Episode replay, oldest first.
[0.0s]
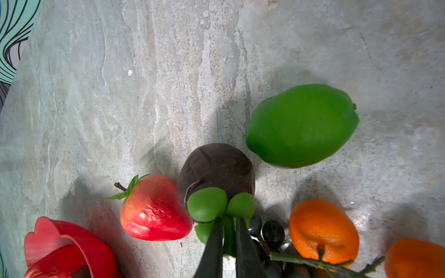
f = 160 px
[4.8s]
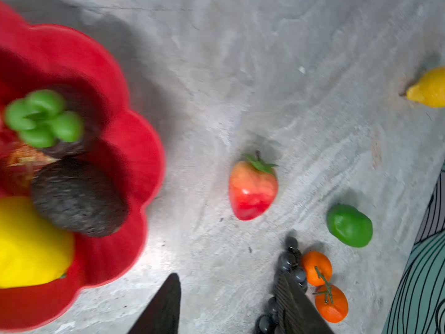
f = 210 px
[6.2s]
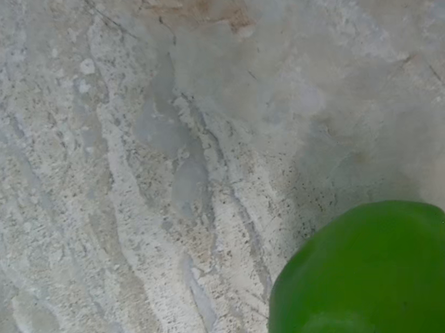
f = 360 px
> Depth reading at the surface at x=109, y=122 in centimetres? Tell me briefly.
Depth: 16.8 cm.
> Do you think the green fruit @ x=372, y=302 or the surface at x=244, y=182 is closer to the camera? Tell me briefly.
It's the green fruit @ x=372, y=302.
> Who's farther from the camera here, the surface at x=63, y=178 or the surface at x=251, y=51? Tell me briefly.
It would be the surface at x=63, y=178.
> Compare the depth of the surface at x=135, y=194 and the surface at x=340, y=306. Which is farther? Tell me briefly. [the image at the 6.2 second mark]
The surface at x=135, y=194, by depth.
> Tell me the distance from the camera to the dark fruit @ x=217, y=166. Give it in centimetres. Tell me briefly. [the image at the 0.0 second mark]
10.3 cm, roughly.
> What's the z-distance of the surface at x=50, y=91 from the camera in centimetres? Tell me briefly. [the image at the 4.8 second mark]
Approximately 16.3 cm.
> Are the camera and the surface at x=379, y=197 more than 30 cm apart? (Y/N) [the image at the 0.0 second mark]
N
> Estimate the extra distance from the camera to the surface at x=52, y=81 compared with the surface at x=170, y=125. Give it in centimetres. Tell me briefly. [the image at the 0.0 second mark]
I'd say 10.7 cm.
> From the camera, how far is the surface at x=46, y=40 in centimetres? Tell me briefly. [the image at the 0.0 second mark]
Estimated at 28.7 cm.
